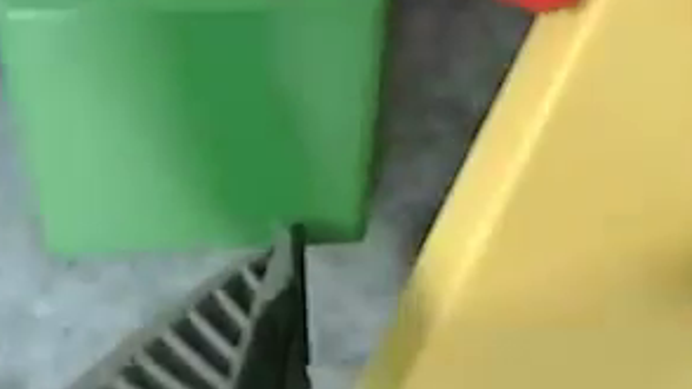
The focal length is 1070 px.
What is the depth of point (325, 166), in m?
0.112
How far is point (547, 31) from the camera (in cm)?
10.5
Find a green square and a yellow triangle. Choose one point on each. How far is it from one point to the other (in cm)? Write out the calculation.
Green square: pixel (194, 93), depth ≈ 10.4 cm
Yellow triangle: pixel (544, 345), depth ≈ 12.3 cm
Offset in the image plane ≈ 4.7 cm
Depth offset = 12.3 - 10.4 = 1.9 cm
Straight-line distance = √(offset in the image plane² + depth offset²) = √(4.7² + 1.9²) = 5.1 cm
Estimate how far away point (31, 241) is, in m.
0.123
